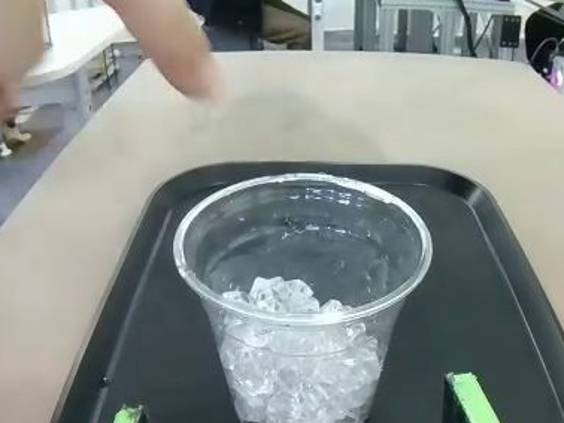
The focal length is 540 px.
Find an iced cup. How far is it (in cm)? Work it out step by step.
Pixel: (303, 265)
Endpoints: (235, 411), (332, 176)
Apparent size = √((332 - 235)² + (411 - 176)²) = 254 px
Physical size ≈ 10.9 cm
Distance from the camera = focal length × physical size / apparent size = 540 × 10.9 / 254 = 23.2 cm
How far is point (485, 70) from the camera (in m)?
0.723
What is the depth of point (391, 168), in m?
0.438
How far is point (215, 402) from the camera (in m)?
0.265
